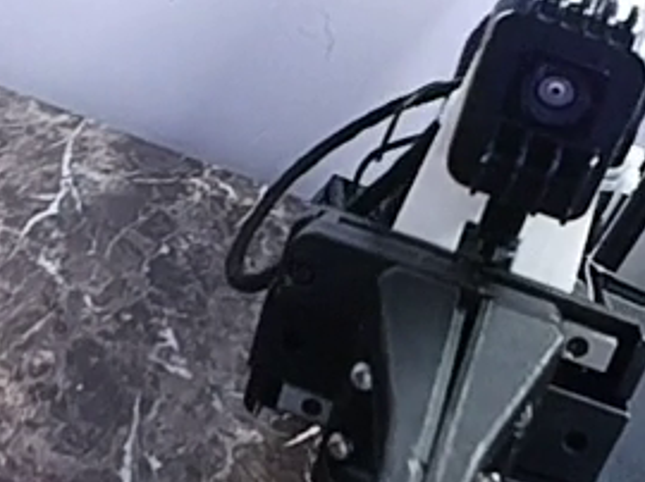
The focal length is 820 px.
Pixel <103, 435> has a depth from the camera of 402 millimeters.
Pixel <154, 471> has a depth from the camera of 397 millimeters.
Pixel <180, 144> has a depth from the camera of 785 millimeters.
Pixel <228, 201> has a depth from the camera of 665 millimeters.
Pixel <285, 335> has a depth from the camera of 215 millimeters.
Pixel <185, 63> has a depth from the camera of 746 millimeters.
